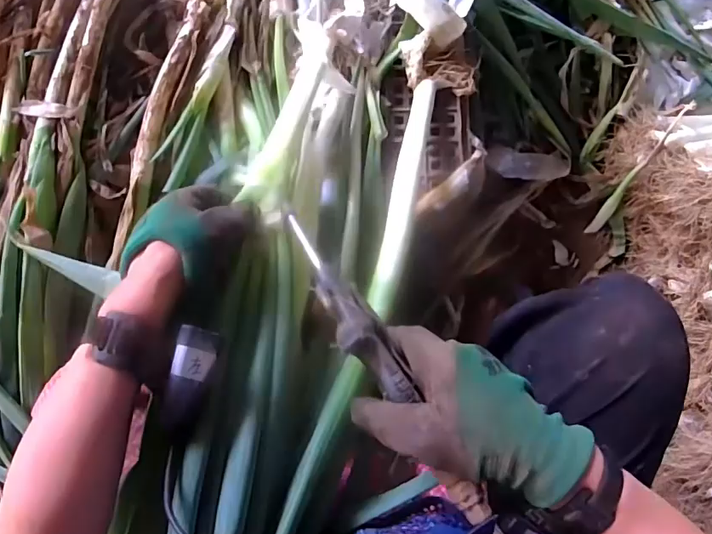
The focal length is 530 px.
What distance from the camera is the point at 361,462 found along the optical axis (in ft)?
1.596

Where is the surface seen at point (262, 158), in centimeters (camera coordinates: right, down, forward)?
(-9.0, -10.9, 50.5)

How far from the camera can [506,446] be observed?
0.291 meters

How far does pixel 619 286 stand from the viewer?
1.327 ft

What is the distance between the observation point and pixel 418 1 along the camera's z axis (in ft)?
2.047

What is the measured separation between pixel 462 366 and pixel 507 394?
0.110 ft

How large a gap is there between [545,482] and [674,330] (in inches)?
7.86

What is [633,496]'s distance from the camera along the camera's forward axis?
0.285 metres

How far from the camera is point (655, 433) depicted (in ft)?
1.204

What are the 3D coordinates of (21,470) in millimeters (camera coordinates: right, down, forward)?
(-204, 113, 251)

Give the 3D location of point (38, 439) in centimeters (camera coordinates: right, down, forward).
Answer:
(-19.4, 9.5, 26.2)

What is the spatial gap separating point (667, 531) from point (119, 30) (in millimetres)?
830

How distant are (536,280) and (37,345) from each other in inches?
30.14

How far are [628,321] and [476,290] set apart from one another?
456 millimetres

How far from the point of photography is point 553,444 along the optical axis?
11.30 inches

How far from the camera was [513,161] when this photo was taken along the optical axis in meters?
0.860

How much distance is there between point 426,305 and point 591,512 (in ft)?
1.709

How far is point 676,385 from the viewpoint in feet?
1.251
